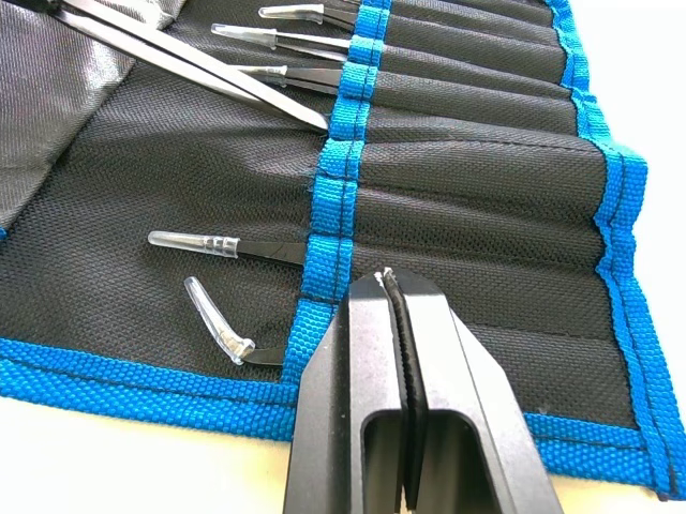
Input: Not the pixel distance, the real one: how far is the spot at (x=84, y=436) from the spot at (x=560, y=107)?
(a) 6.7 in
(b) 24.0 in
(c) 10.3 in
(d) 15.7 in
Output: a
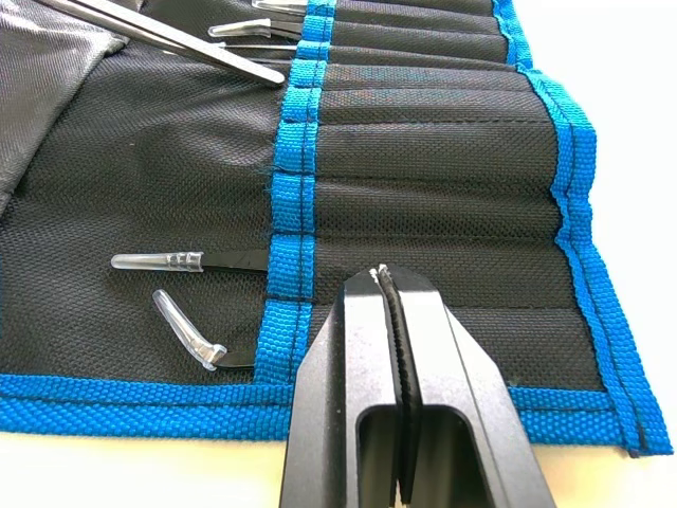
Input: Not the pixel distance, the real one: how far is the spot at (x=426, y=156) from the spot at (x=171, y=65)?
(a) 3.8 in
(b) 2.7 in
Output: a
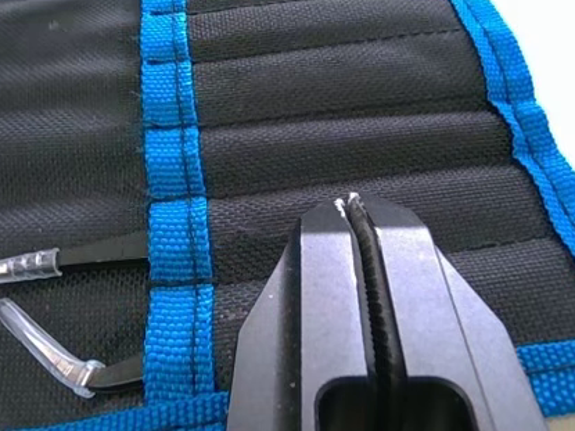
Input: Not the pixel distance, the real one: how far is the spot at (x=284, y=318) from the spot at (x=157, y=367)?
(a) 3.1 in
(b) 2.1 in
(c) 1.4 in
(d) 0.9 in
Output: c
